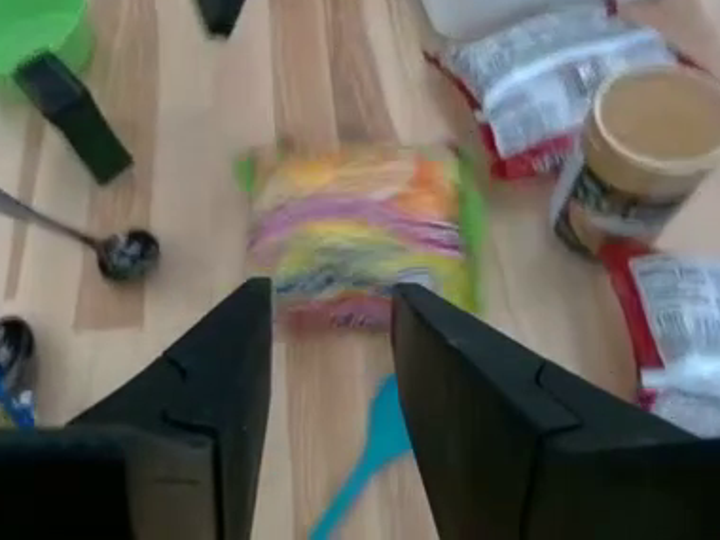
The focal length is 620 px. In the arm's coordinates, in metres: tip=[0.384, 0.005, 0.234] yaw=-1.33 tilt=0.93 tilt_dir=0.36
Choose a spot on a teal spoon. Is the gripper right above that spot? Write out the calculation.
Teal spoon: pixel (387, 444)
Spot straight below the gripper: (374, 490)
Gap right in the image: about 0.009 m
Gap up in the image: about 0.020 m
Image right, in the arm's axes = (cos(yaw), sin(yaw)) = (cos(-1.33), sin(-1.33)) = (0.238, -0.971)
Image up, in the arm's axes = (-sin(yaw), cos(yaw)) = (0.971, 0.238)
Move = gap right * image right + gap up * image up = 0.009 * (0.238, -0.971) + 0.020 * (0.971, 0.238) = (0.022, -0.004) m
New position = tip + move = (0.384, 0.005) + (0.022, -0.004) = (0.406, 0.001) m
Distance to move = sqrt(0.022^2 + (-0.004)^2) = 0.022 m
Lined up (within 0.02 m)? 0.022 >= 0.02, so no
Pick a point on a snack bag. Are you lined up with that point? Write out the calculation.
Snack bag: pixel (366, 215)
Spot straight below the gripper: (374, 490)
Gap right in the image: about 0.008 m
Gap up in the image: about 0.133 m
Image right, in the arm's axes = (cos(yaw), sin(yaw)) = (cos(-1.33), sin(-1.33)) = (0.238, -0.971)
Image up, in the arm's axes = (-sin(yaw), cos(yaw)) = (0.971, 0.238)
Move = gap right * image right + gap up * image up = 0.008 * (0.238, -0.971) + 0.133 * (0.971, 0.238) = (0.131, 0.024) m
New position = tip + move = (0.384, 0.005) + (0.131, 0.024) = (0.515, 0.029) m
Distance to move = sqrt(0.131^2 + 0.024^2) = 0.133 m
Lined up (within 0.02 m)? 0.133 >= 0.02, so no
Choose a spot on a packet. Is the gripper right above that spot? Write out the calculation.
Packet: pixel (527, 74)
Spot straight below the gripper: (374, 490)
Gap right in the image: about 0.112 m
Gap up in the image: about 0.220 m
Image right, in the arm's axes = (cos(yaw), sin(yaw)) = (cos(-1.33), sin(-1.33)) = (0.238, -0.971)
Image up, in the arm's axes = (-sin(yaw), cos(yaw)) = (0.971, 0.238)
Move = gap right * image right + gap up * image up = 0.112 * (0.238, -0.971) + 0.220 * (0.971, 0.238) = (0.240, -0.056) m
New position = tip + move = (0.384, 0.005) + (0.240, -0.056) = (0.624, -0.051) m
Distance to move = sqrt(0.240^2 + (-0.056)^2) = 0.246 m
Lined up (within 0.02 m)? 0.246 >= 0.02, so no
